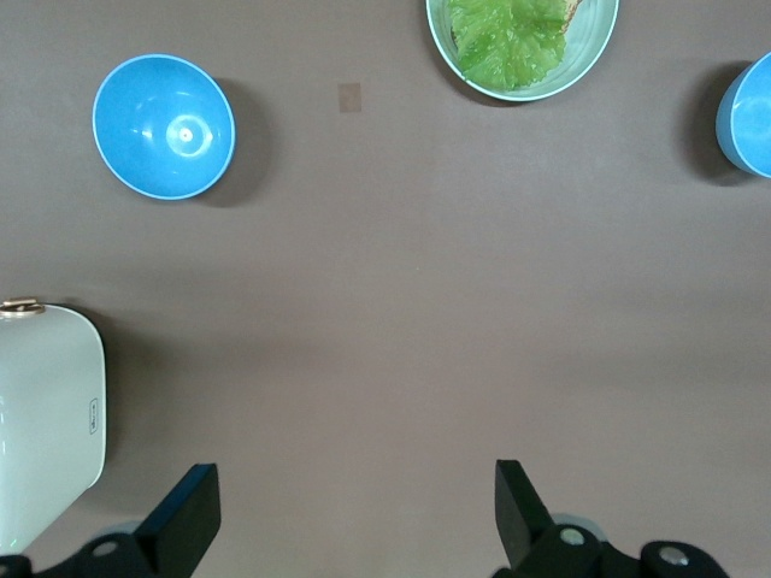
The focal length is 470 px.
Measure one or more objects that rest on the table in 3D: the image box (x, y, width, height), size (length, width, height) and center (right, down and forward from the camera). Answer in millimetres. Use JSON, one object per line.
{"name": "blue bowl", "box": [93, 54, 143, 146], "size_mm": [132, 128, 52], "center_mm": [-219, -162, 481]}

